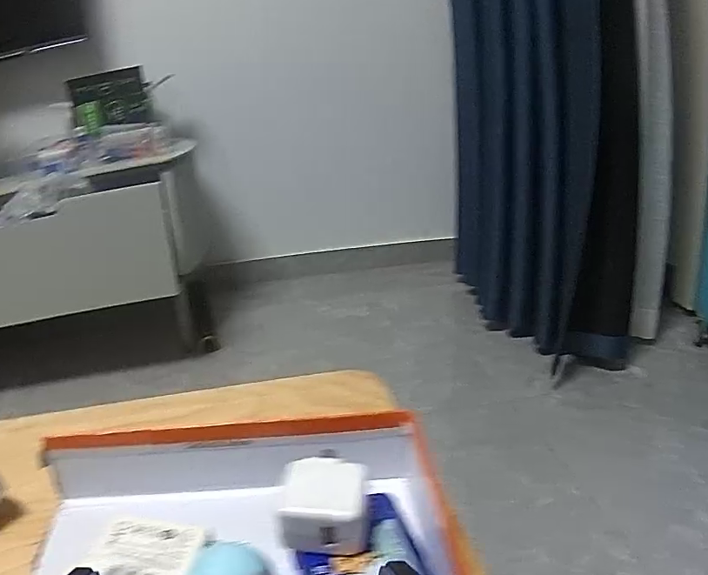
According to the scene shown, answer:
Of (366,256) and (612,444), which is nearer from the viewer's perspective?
(612,444)

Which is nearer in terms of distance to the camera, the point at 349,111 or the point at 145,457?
the point at 145,457

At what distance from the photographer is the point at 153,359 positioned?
1.395 meters

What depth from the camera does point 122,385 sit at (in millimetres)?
1296

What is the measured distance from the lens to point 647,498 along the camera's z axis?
36.23 inches

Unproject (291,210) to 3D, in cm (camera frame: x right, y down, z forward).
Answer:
(-16.3, -21.1, 174.7)

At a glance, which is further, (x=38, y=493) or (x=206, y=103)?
(x=206, y=103)

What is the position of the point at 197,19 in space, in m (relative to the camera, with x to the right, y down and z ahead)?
(-0.353, -0.681, 1.486)

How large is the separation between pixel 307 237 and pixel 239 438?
1.433 metres

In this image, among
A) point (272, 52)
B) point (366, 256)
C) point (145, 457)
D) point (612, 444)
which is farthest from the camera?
point (366, 256)

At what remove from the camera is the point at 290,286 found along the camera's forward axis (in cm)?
175.2

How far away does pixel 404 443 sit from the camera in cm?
37.7

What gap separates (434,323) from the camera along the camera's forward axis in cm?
153.6

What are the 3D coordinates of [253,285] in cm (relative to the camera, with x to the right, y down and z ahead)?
(-27.5, -0.6, 177.7)

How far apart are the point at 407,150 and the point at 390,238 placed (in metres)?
0.261

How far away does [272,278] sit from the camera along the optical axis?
5.910 ft

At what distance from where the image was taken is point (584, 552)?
818 mm

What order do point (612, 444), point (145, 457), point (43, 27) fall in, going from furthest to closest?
point (43, 27) > point (612, 444) > point (145, 457)

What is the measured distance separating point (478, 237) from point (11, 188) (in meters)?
1.077

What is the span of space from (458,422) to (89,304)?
74.7 centimetres

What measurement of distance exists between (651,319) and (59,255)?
1.260 m

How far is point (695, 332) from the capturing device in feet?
4.853

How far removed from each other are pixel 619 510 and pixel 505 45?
91.2 cm
